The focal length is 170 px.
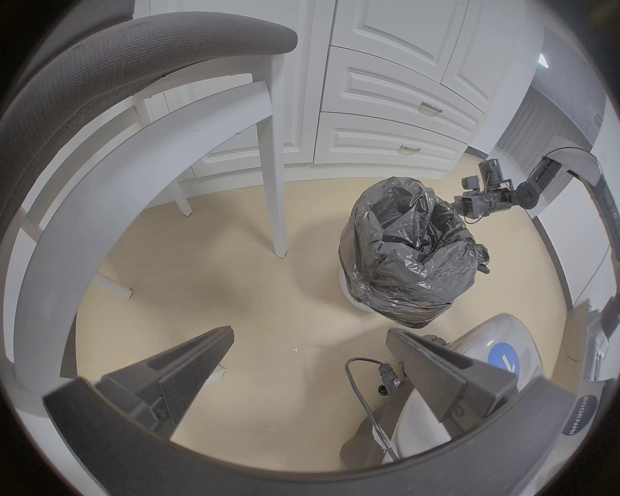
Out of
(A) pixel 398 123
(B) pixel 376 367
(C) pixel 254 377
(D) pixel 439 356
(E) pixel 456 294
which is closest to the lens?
(D) pixel 439 356

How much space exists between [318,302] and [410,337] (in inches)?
13.56

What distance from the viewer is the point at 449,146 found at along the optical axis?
0.556 m

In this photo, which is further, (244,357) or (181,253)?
(181,253)

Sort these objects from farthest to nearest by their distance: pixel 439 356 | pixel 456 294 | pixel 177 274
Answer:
pixel 177 274 > pixel 456 294 > pixel 439 356

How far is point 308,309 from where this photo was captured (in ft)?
1.283

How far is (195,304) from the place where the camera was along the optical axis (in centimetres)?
36.3

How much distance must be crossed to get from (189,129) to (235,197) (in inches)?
20.70

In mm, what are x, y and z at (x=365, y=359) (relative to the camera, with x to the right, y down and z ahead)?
(130, 257, 334)

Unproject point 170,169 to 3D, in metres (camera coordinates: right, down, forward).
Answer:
(-0.081, -0.046, 0.074)

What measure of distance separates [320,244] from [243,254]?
0.219m

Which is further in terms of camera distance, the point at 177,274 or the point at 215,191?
the point at 215,191

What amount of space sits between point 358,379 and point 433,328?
0.849ft

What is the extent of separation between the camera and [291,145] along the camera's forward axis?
47.2 cm

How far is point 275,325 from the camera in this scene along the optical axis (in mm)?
365

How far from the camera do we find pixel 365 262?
0.211 meters

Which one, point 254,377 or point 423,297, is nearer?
point 423,297

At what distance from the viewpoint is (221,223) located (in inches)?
19.38

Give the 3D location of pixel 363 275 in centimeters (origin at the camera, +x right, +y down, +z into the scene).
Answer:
(7.2, 3.7, 22.0)

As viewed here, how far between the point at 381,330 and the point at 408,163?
68.6 cm

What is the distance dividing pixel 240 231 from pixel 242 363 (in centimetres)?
35.6

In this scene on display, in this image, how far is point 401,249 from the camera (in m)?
0.187

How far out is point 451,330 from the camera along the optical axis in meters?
0.376
